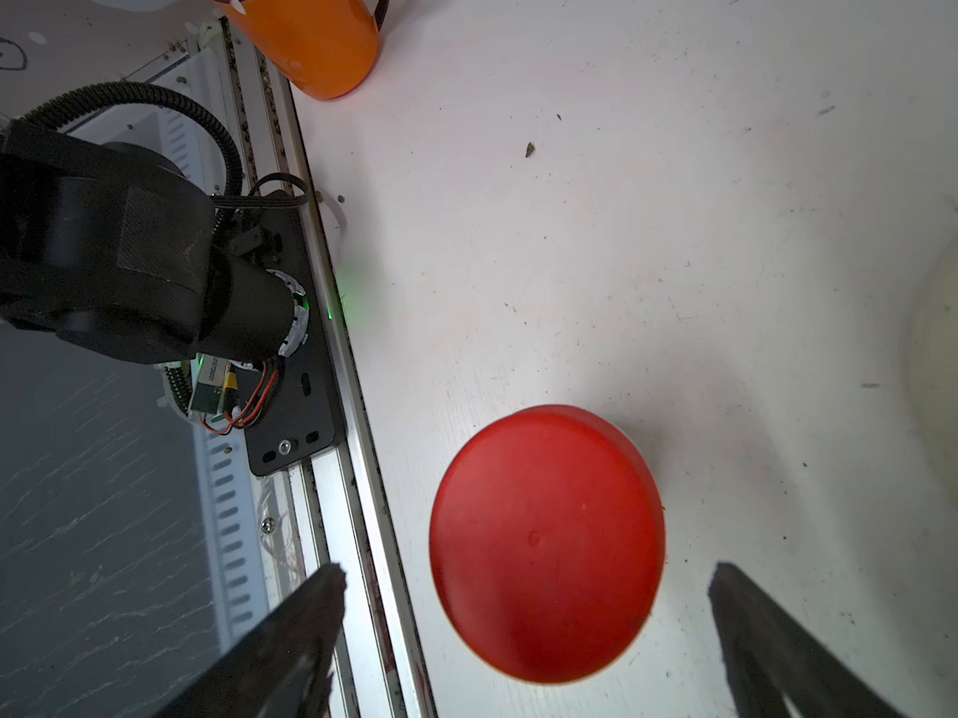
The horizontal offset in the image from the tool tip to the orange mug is 0.15 meters to the left.
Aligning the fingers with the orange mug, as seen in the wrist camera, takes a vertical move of 0.15 meters up.
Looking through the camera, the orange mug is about 0.29 meters away.
